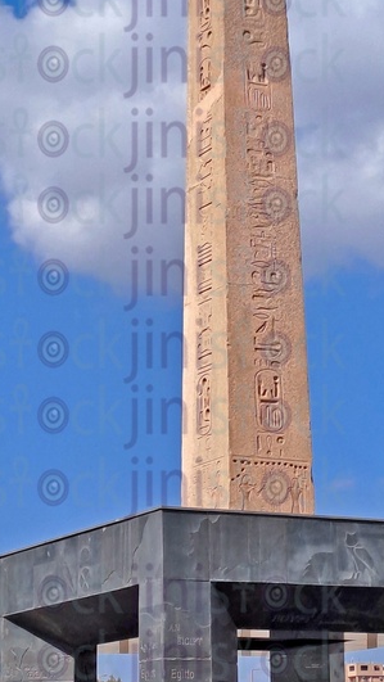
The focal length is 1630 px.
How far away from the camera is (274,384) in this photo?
786 inches

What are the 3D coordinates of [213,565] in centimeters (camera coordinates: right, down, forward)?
(24, 245, 1790)

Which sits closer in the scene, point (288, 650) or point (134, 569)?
point (134, 569)

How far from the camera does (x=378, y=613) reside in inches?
777

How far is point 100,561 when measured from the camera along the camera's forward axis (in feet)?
62.0

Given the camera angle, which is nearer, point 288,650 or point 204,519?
point 204,519

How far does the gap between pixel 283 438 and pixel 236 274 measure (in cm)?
209

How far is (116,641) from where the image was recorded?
2308cm

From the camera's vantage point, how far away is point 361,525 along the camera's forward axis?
18990 millimetres

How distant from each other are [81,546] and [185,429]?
2.03 meters

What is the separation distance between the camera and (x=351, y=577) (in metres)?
18.8

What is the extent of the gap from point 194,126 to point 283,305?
265 cm

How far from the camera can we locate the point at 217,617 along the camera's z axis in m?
17.9

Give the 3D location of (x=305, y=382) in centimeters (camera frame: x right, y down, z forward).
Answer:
(141, 51, 2034)

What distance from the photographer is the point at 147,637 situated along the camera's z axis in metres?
17.7

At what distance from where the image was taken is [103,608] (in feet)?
64.5

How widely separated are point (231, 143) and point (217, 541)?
204 inches

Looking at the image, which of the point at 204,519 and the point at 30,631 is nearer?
the point at 204,519

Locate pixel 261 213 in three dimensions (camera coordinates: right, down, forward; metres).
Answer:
(0.87, -1.59, 20.30)

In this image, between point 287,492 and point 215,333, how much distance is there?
2120 mm

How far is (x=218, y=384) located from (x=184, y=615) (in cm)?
316
